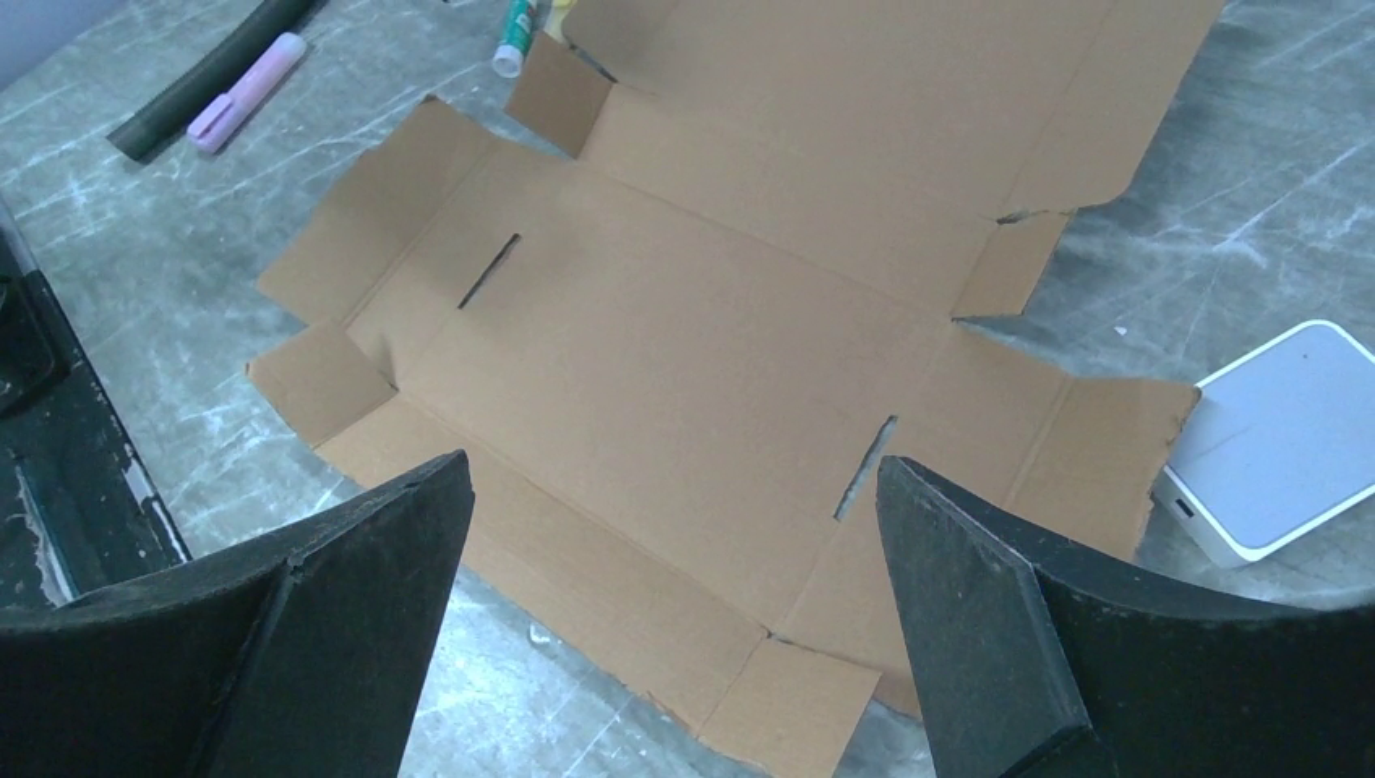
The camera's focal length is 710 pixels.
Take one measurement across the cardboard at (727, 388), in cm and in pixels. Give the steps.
Real size ≈ 44.7 cm
Endpoints: (260, 388), (1192, 388)
Size in the image = 1192 - 260 = 932 px
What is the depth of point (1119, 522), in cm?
27.1
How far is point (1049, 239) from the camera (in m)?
0.308
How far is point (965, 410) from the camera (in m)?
0.343
